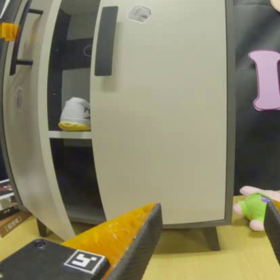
From the camera's viewpoint, is point x=56, y=144 closer in than the white shoe at x=75, y=113?
A: Yes B: No
B
From the camera's viewpoint, is point x=49, y=98 closer in than the cabinet at x=172, y=74?
A: No B: Yes
A
Tell me the distance between point x=233, y=124 and point x=49, y=98.
A: 19.5cm B: 32.8cm C: 55.2cm
C
What distance separates point x=233, y=124 from the camera?
A: 237.0cm B: 127.5cm C: 68.6cm D: 36.9cm
D
Camera-to-point x=124, y=106 range?
A: 136.1cm B: 37.3cm C: 71.2cm
B
What's the camera depth reading for point x=124, y=69?
A: 36.0cm B: 72.1cm
A
Taking depth into account, what's the distance between the cabinet at x=172, y=74 and the white shoe at x=75, y=113?
A: 5.2cm B: 20.9cm C: 13.1cm D: 8.2cm
B
